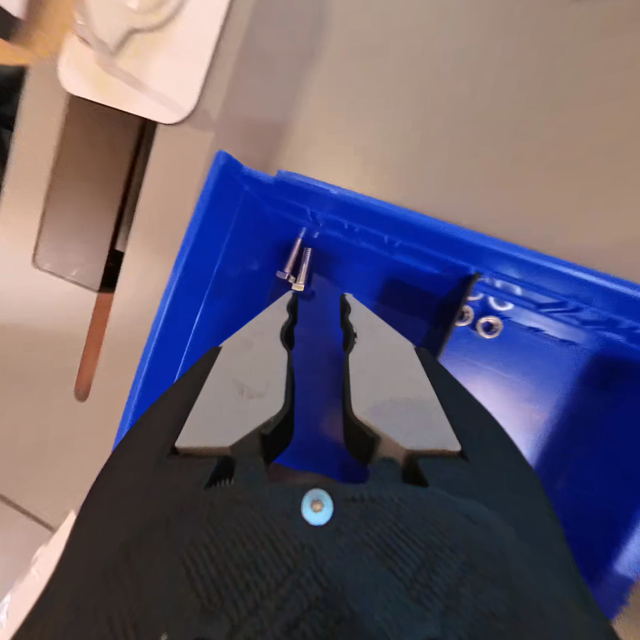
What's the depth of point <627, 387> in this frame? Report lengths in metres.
Close to 0.177 m.
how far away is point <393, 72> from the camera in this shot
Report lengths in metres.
About 0.214 m from the camera.
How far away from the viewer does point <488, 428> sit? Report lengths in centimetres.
Somewhere near 6.8 cm.
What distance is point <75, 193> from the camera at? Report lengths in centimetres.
Roughly 28.0 cm from the viewpoint.
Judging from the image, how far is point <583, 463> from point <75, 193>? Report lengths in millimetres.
504 mm
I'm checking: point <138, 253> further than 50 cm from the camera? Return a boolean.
False
